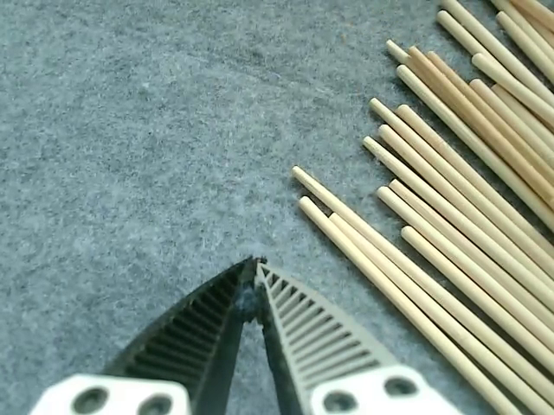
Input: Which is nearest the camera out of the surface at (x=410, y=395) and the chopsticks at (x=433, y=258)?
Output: surface at (x=410, y=395)
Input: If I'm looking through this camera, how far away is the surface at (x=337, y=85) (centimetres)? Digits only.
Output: 19.0
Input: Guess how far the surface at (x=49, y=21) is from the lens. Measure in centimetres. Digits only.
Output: 22.0
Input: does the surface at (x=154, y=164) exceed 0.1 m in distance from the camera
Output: yep
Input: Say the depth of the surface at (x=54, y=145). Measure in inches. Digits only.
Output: 7.4
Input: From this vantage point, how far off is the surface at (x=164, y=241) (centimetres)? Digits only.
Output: 16.6
